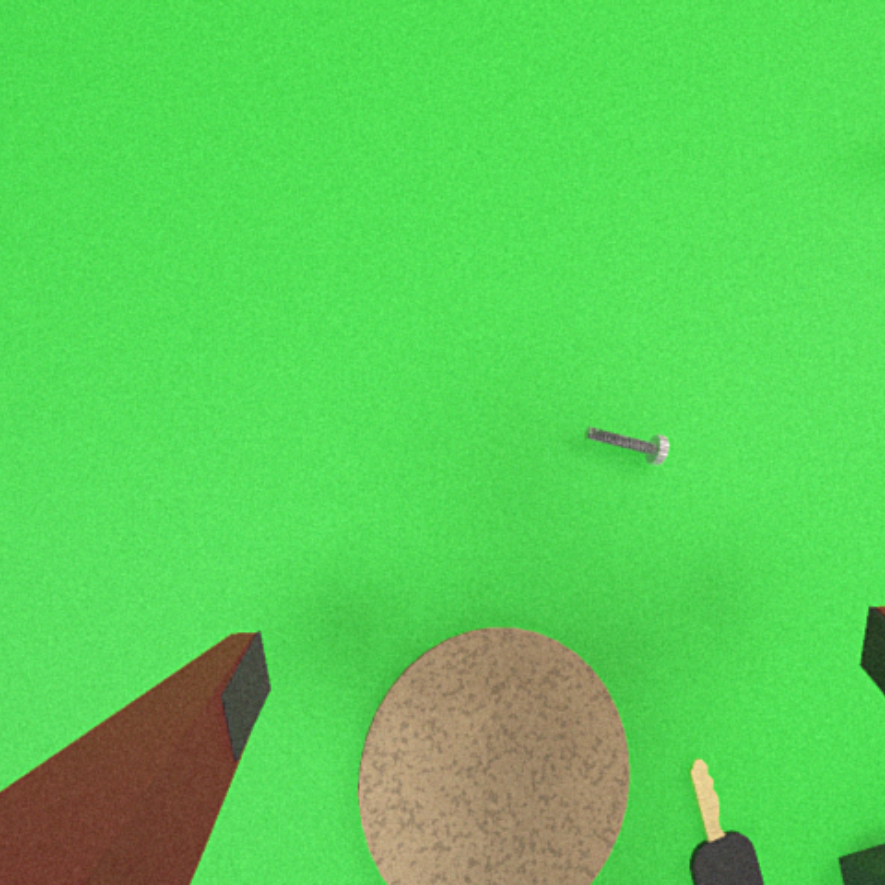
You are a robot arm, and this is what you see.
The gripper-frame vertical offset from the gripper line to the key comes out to 0.131 m down.
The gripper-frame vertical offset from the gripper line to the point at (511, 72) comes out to 0.134 m up.
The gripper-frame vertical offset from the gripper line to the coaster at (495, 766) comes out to 0.093 m down.
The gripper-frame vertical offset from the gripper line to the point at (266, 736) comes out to 0.075 m down.
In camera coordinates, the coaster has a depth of 0.212 m.
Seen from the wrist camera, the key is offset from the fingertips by 0.066 m right.
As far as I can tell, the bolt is 0.249 m from the camera.
